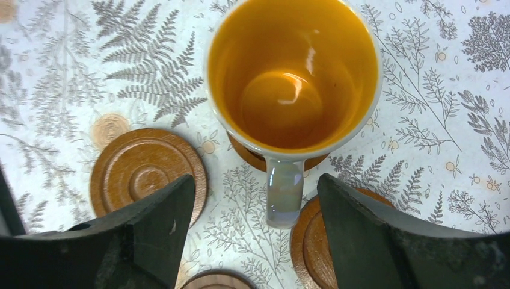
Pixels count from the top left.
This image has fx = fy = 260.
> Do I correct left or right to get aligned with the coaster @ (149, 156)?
Left.
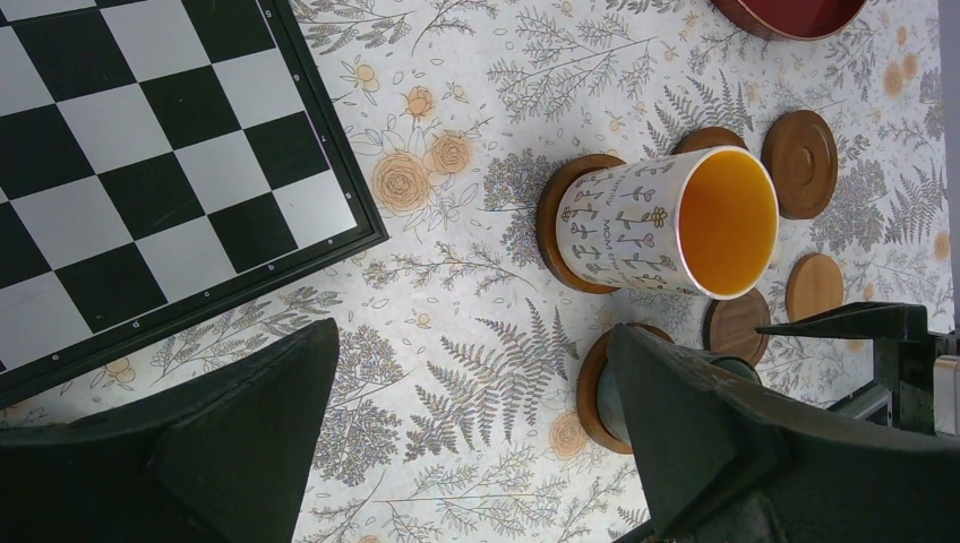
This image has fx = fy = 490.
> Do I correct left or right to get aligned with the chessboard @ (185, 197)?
Left.
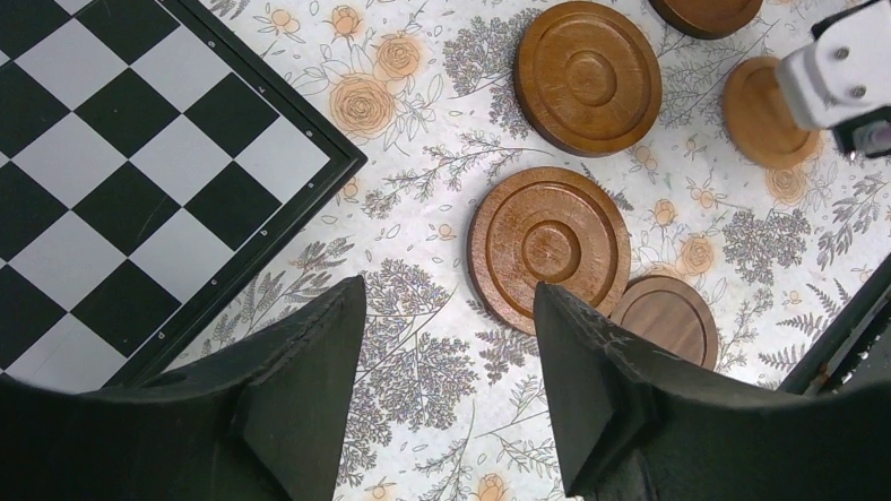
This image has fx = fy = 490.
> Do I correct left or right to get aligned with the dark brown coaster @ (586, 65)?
Right.
